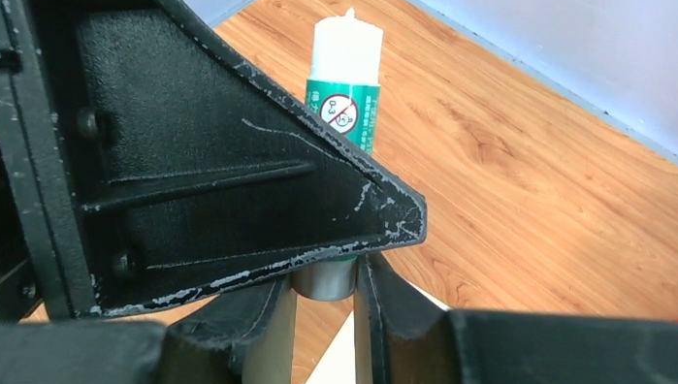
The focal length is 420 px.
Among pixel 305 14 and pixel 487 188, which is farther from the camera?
pixel 305 14

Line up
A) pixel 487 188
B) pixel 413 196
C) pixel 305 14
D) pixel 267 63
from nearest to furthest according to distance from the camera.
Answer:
pixel 413 196
pixel 487 188
pixel 267 63
pixel 305 14

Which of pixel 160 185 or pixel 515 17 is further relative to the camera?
pixel 515 17

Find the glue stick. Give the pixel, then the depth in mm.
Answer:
[343,77], 104 mm

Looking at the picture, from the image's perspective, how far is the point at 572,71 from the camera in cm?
61.8

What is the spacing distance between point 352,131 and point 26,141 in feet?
0.229

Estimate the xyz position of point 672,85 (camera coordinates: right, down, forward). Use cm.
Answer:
(42.4, -13.5, 54.4)

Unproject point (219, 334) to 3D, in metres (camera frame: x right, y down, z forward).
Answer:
(-0.020, 0.023, 0.067)

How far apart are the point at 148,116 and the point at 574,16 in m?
0.632

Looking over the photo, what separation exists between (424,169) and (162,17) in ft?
1.601

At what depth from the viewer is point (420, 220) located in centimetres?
11.1

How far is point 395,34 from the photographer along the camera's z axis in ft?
2.149

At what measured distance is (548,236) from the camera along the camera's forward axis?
51.5cm

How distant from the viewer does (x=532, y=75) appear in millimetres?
639

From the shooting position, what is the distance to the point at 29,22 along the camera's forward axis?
6.8 centimetres

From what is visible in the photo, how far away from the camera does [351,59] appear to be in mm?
103

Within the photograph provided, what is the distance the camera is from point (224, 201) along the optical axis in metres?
0.096

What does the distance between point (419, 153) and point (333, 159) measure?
18.60 inches
